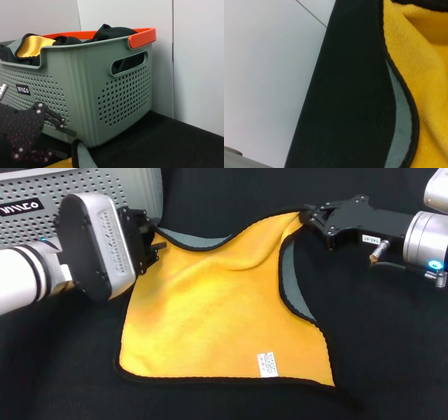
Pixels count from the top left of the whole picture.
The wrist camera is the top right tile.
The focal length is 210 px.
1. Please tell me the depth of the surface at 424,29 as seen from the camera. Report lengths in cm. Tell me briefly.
About 29.9 centimetres from the camera.
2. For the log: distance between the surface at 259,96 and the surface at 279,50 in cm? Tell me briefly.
Just about 9.9 centimetres.
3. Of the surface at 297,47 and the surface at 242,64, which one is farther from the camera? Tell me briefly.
I'd go with the surface at 297,47.
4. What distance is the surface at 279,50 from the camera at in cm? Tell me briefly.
Looks like 40.4 centimetres.
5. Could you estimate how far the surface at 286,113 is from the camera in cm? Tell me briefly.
Roughly 38.3 centimetres from the viewpoint.
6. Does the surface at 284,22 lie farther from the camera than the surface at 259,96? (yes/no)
yes
